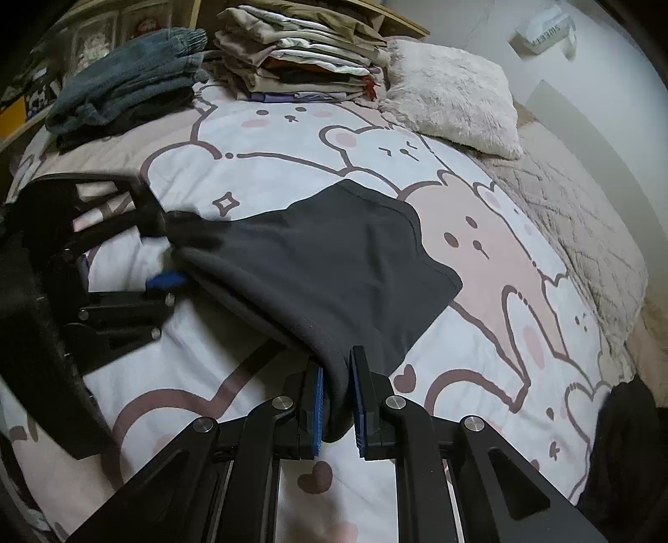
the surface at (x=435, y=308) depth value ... 22 centimeters.
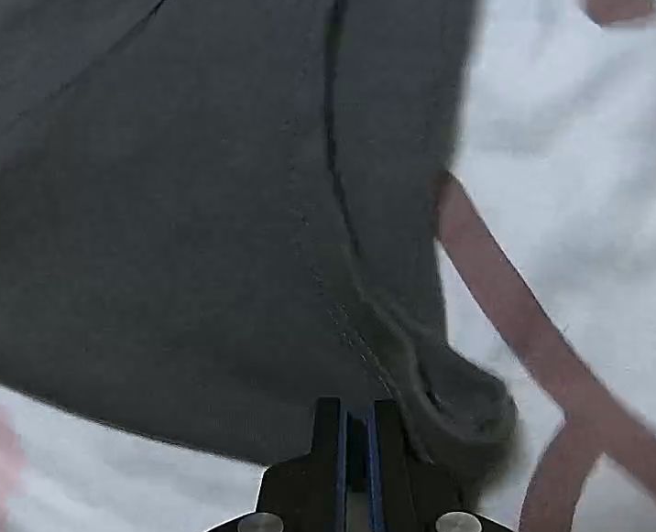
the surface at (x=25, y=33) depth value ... 19 centimeters.
